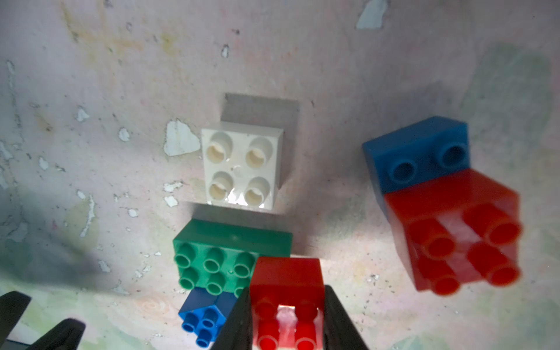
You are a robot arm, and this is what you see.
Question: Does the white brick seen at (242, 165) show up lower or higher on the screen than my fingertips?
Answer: higher

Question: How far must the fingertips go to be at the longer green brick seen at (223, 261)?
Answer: 36mm

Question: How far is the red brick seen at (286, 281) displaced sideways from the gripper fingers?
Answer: right: 2mm

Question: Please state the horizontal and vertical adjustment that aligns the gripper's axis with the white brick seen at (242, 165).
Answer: left: 17mm and up: 55mm

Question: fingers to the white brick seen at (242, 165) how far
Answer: 60mm

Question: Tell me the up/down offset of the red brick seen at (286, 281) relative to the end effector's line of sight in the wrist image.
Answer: up: 12mm

